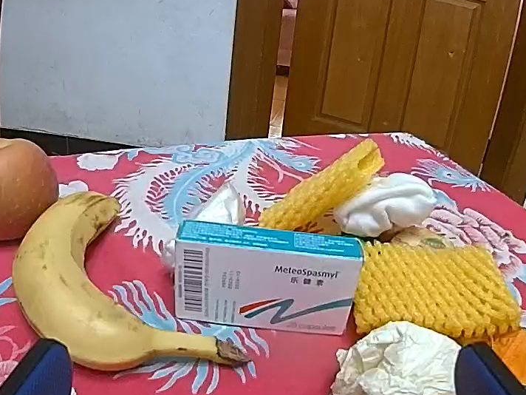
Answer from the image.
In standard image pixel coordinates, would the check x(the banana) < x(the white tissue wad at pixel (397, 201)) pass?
Yes.
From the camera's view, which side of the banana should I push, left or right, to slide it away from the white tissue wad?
Right.
